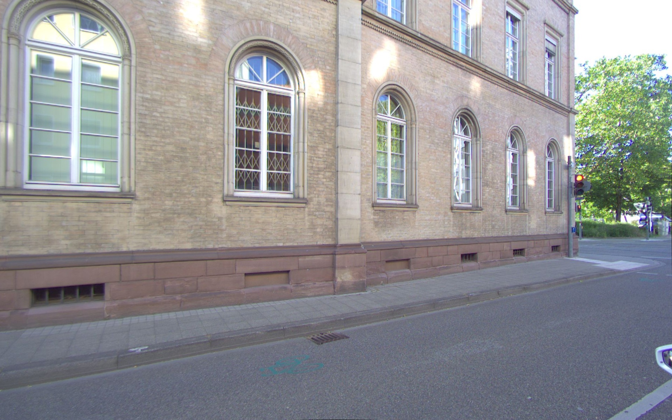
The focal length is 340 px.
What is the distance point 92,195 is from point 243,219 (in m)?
2.21

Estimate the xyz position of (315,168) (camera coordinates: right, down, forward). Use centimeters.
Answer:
(-45, -83, 679)

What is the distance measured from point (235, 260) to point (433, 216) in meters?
5.50

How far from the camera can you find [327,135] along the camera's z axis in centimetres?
689

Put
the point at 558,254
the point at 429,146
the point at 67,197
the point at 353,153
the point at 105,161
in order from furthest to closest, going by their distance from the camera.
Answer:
the point at 558,254 > the point at 429,146 > the point at 353,153 > the point at 105,161 > the point at 67,197

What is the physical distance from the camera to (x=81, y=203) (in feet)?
16.4

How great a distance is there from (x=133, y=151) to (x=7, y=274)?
223 centimetres

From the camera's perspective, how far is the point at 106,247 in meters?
5.16

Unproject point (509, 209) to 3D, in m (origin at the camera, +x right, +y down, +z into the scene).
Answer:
(5.82, -0.09, 11.71)

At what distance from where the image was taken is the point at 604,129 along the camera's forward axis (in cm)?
2644

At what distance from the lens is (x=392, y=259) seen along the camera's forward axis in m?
8.28

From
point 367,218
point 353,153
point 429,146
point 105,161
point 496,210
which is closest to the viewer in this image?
point 105,161

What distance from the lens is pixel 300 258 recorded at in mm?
6552

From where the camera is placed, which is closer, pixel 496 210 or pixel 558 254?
pixel 496 210

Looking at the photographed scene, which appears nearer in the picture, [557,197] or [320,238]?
[320,238]

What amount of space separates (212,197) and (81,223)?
1851 mm

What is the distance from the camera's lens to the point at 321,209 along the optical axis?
684cm

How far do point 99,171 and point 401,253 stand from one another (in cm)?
627

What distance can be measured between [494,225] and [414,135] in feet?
14.7

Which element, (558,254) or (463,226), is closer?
(463,226)

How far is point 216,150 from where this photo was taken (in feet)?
19.4

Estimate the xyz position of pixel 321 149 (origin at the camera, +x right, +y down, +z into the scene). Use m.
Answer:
(-0.35, -1.20, 6.83)

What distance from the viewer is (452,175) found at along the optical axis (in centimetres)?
1035
